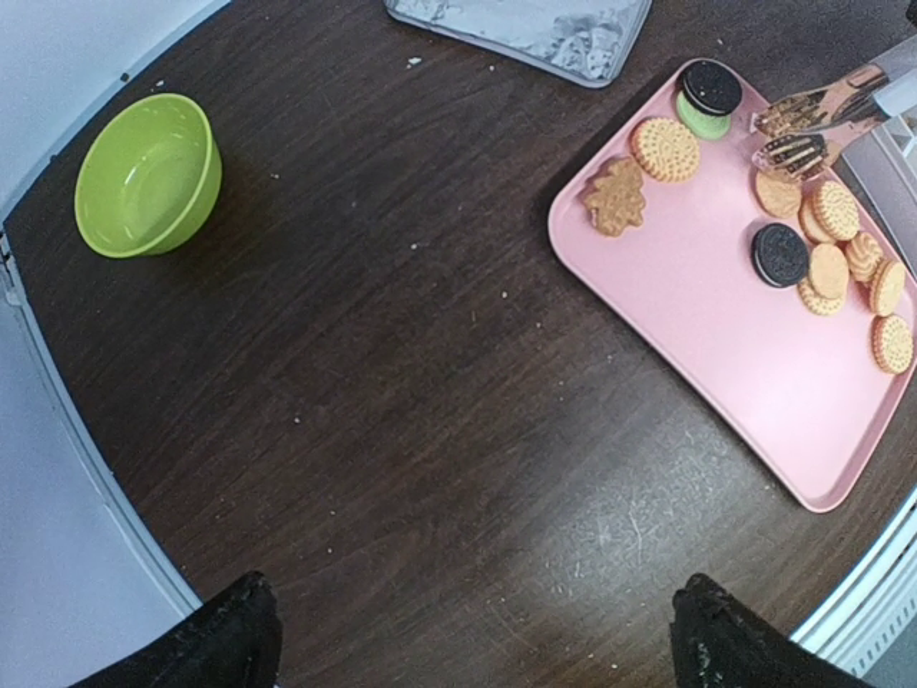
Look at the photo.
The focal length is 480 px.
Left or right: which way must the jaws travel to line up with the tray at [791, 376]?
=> right
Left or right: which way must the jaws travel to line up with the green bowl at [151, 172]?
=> left
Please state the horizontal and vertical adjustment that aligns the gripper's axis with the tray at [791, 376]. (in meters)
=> right 0.225 and down 0.044
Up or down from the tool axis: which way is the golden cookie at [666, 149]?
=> up
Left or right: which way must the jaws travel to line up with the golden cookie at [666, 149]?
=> right
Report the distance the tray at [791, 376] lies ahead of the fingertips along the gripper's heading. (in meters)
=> 0.200
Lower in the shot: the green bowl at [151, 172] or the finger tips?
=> the finger tips
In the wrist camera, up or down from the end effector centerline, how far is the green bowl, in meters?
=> up 0.094
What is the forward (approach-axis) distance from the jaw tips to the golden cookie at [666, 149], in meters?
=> 0.255
